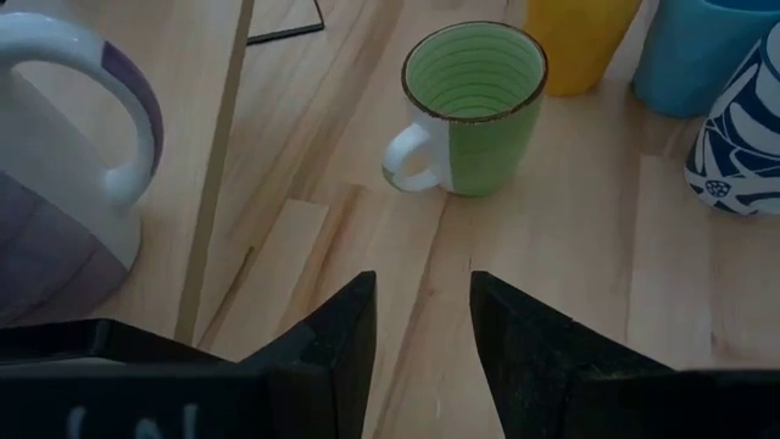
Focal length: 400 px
Is the horizontal gap from the ribbed purple ceramic mug at <68, 212> to the left edge bigger than half the image width? -> no
If a depth cutoff kept only the closer of the ribbed purple ceramic mug at <68, 212> and the white handle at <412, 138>, would the ribbed purple ceramic mug at <68, 212> be kept? -> yes
Taking x to grow rightward, would the offset dx = x_object - x_centre for the ribbed purple ceramic mug at <68, 212> be positive or negative? -> negative
